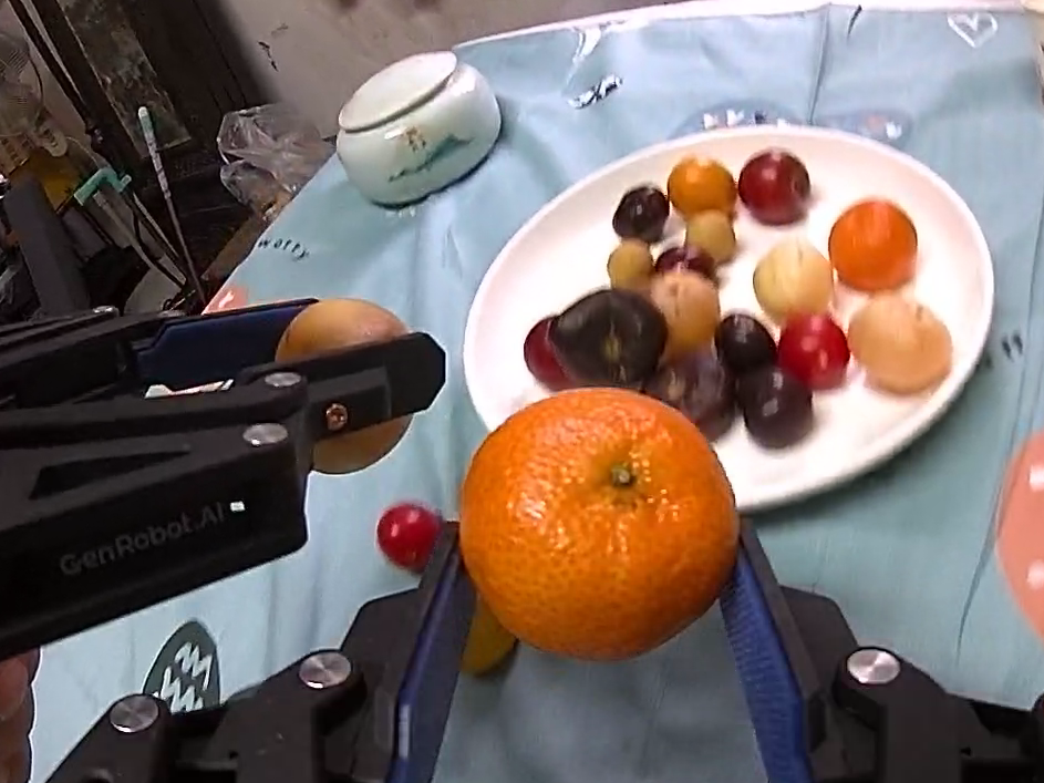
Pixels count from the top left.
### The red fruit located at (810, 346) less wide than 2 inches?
Yep.

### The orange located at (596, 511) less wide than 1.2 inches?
Nope.

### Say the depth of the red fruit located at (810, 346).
10.4 inches.

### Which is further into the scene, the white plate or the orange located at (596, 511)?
The white plate.

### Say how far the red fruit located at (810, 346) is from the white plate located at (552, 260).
6.7 inches.

